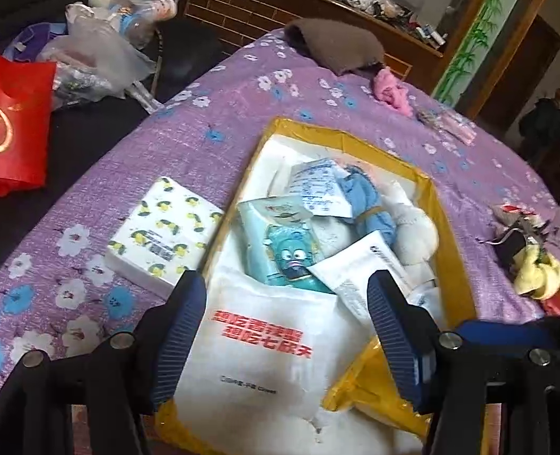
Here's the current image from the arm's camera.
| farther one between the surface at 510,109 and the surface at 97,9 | the surface at 510,109 |
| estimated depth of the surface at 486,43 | 107 centimeters |
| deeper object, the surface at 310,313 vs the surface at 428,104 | the surface at 428,104 |
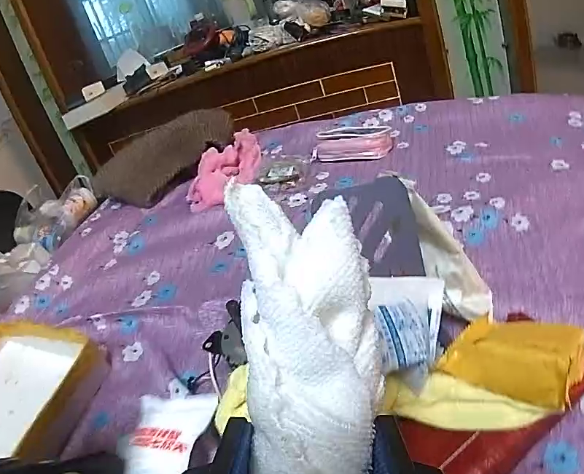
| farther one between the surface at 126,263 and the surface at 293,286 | the surface at 126,263 |
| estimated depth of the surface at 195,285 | 38 centimeters |
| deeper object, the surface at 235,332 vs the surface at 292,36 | the surface at 292,36 |
